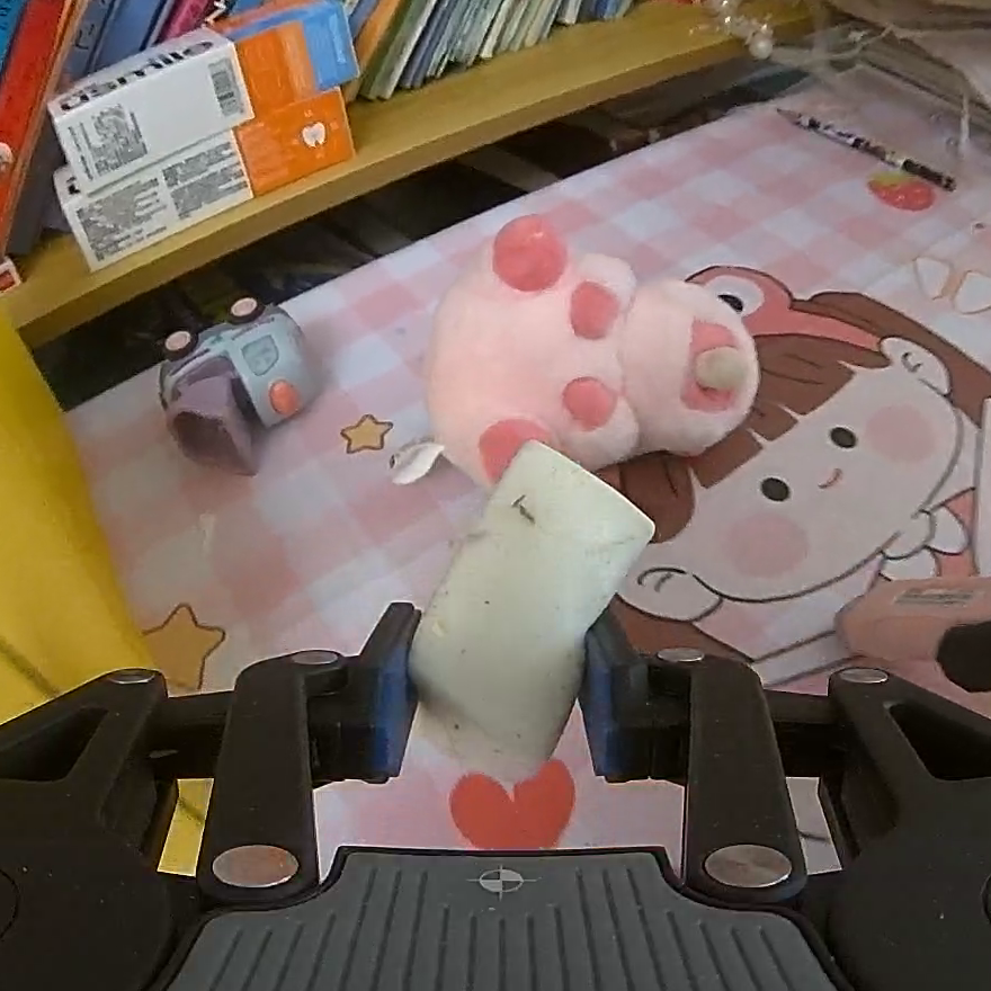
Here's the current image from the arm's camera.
To get the white sponge block at column 555, row 542 sharp after focusing on the pink plush toy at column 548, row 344, would the focus have to move farther out? Answer in JSON.
=> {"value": "no"}
If they were exactly equal in size, which would fill less of the frame: the pink plush toy or the white sponge block at column 555, row 542? Answer in JSON.
=> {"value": "the pink plush toy"}
